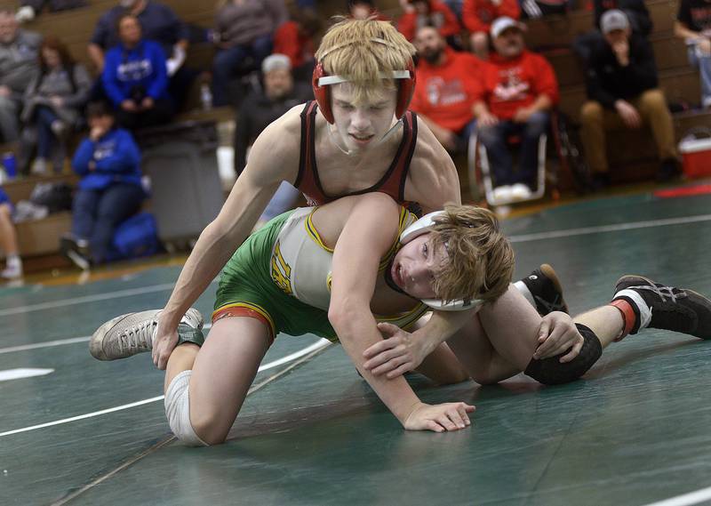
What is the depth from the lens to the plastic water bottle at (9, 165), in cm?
2037.0
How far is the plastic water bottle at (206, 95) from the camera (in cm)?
1968.8
